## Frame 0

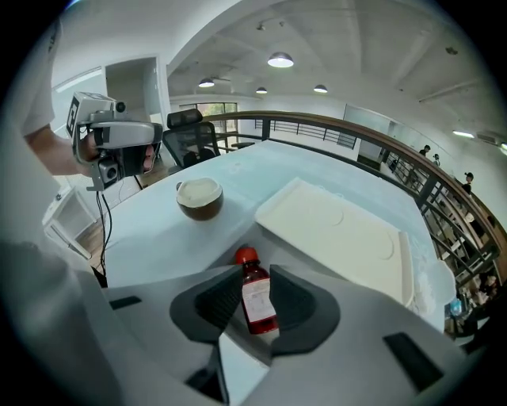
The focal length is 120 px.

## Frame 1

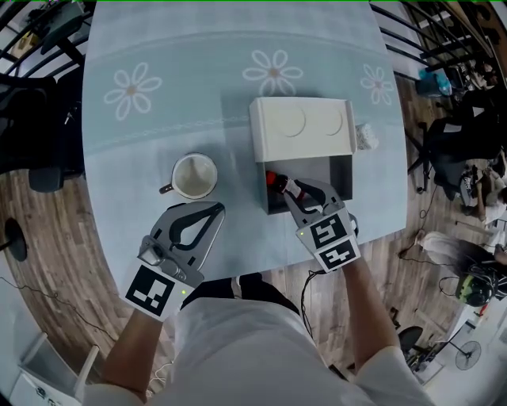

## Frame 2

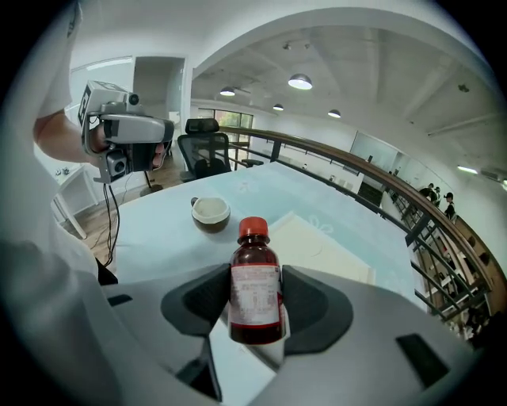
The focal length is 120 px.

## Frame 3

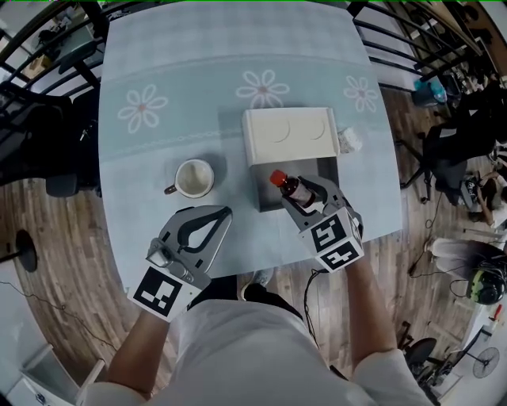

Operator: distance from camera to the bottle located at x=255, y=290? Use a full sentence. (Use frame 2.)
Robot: The distance from the camera to the bottle located at x=255, y=290 comes out to 7.4 cm.
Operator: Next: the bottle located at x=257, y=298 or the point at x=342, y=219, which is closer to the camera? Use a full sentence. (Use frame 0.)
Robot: Of the point at x=342, y=219 and the bottle located at x=257, y=298, the one nearer the lens is the bottle located at x=257, y=298.
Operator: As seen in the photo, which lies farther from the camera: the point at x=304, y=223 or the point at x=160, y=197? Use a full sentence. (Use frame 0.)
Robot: As for the point at x=304, y=223 and the point at x=160, y=197, the farther away is the point at x=160, y=197.
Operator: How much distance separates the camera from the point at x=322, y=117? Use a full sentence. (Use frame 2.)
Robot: The estimated depth of the point at x=322, y=117 from the camera is 456.4 cm.
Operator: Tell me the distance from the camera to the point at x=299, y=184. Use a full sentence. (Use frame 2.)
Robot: The depth of the point at x=299, y=184 is 66.1 cm.
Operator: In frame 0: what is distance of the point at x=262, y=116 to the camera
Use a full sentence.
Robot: Looking through the camera, the point at x=262, y=116 is about 88.5 cm away.
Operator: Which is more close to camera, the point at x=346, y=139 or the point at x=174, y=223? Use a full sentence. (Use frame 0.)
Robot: Of the point at x=346, y=139 and the point at x=174, y=223, the shallower in depth is the point at x=174, y=223.
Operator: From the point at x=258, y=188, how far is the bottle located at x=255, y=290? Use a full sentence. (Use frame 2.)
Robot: distance from the point at x=258, y=188 to the bottle located at x=255, y=290 is roughly 50.2 cm
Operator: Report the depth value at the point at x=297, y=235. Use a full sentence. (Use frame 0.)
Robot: Along the camera's viewing axis, the point at x=297, y=235 is 15.5 cm out.
